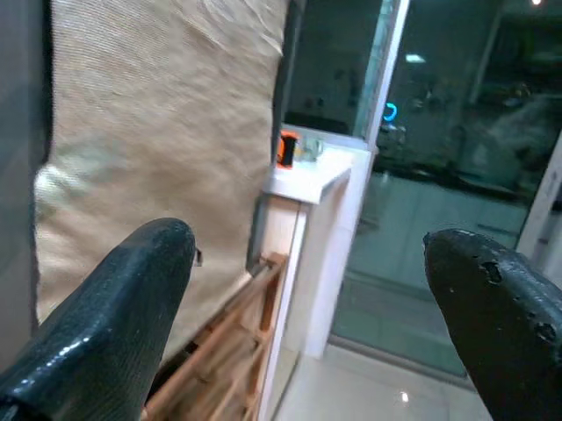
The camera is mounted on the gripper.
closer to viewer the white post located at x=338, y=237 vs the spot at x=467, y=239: the spot at x=467, y=239
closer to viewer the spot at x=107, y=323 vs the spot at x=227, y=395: the spot at x=107, y=323
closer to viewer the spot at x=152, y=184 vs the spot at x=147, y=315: the spot at x=147, y=315
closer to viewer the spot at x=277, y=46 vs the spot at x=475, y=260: the spot at x=475, y=260
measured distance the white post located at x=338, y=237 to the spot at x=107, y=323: 109 centimetres
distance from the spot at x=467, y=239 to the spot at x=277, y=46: 42 centimetres
